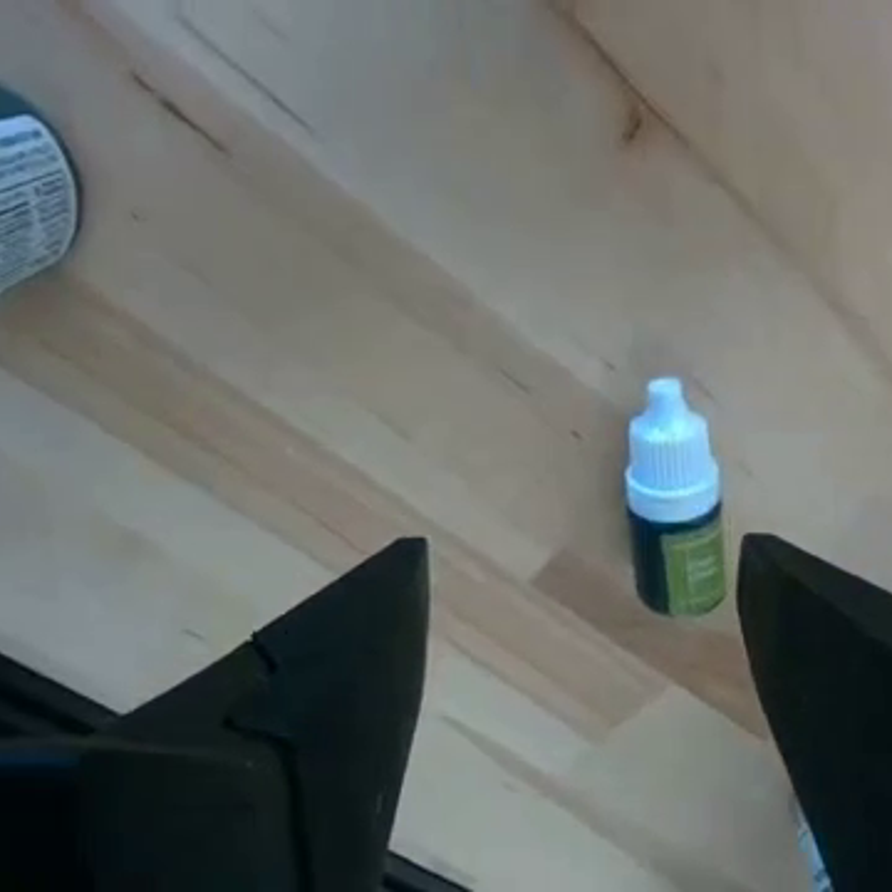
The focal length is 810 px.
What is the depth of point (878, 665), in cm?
7.5
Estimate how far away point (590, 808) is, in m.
0.217
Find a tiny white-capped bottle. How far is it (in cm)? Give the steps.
Location: (675, 526)
Endpoints: (664, 377), (681, 616)
Apparent span = √((681 - 664)² + (616 - 377)²) = 240 px
True span ≈ 4.8 cm
Depth = focal length × true span / apparent span = 810 × 4.8 / 240 = 16.2 cm
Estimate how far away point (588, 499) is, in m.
0.170
